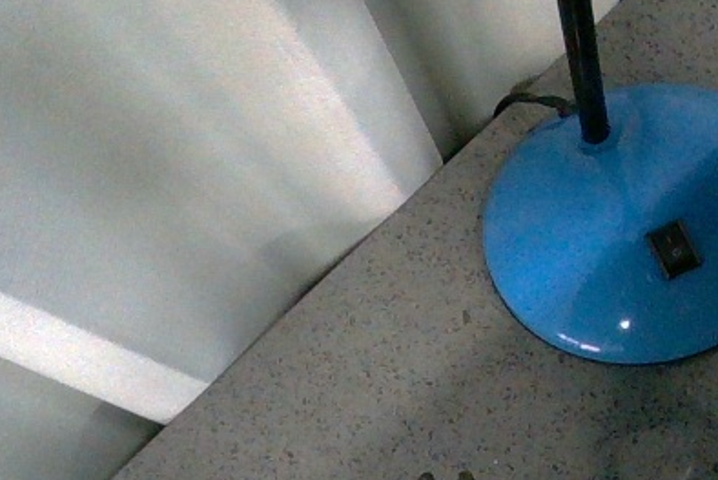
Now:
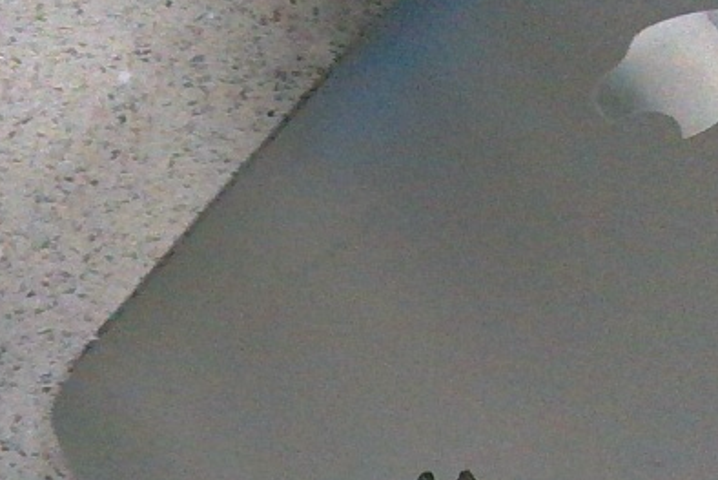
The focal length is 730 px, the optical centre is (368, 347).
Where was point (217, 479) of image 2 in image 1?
out of view
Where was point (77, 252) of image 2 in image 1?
out of view
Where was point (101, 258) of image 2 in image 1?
out of view
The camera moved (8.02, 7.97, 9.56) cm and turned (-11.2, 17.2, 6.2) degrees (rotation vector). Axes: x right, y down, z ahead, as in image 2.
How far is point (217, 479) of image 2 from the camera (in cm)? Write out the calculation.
In image 1: out of view, so can't triangulate
Depth by eye ~ 19.6 cm
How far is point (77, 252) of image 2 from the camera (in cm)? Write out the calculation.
In image 1: out of view, so can't triangulate
Depth by eye ~ 21.9 cm
